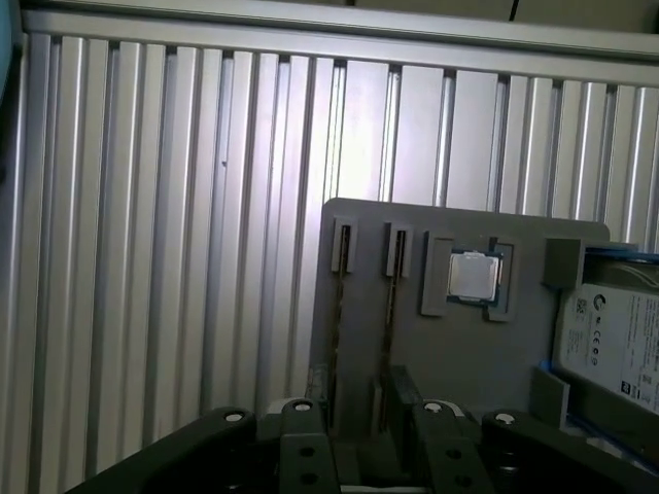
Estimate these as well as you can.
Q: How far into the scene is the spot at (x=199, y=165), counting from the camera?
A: 288 millimeters.
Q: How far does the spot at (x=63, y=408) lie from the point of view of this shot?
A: 292 millimeters.
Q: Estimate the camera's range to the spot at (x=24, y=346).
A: 289 millimeters.
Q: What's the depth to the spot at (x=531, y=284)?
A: 288 millimeters.
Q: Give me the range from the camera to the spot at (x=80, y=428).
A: 292 millimeters.
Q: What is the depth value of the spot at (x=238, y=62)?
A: 285 millimeters.
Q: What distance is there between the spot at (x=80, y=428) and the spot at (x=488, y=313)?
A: 303 millimeters.
